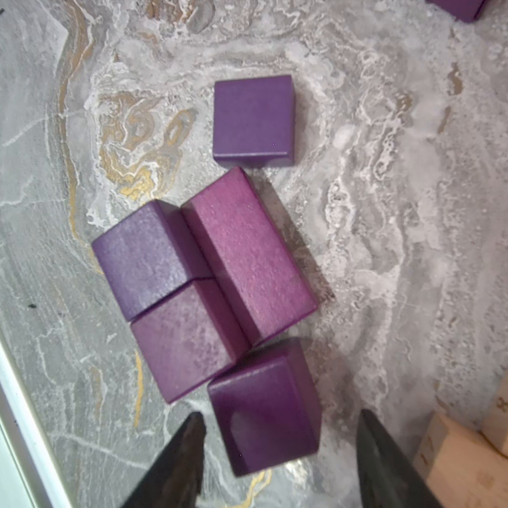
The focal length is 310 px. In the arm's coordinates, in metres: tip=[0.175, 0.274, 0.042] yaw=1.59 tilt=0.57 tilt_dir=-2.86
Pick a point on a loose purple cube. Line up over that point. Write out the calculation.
Loose purple cube: at (264, 407)
Where the gripper would land: (279, 425)
Error right in the picture ≈ -0.005 m
Error up in the picture ≈ 0.005 m
Picture right, in the arm's axes = (cos(yaw), sin(yaw)) = (cos(1.59), sin(1.59)) = (-0.019, 1.000)
Picture up, in the arm's axes = (-sin(yaw), cos(yaw)) = (-1.000, -0.019)
Move = error right · picture right + error up · picture up = -0.005 · (-0.019, 1.000) + 0.005 · (-1.000, -0.019) = (-0.005, -0.005) m
Target = tip + move = (0.175, 0.274) + (-0.005, -0.005) = (0.170, 0.269) m
Length of the move = √((-0.005)² + (-0.005)²) = 0.007 m
Lined up before the move (within 0.02 m)? 0.007 < 0.02, so yes
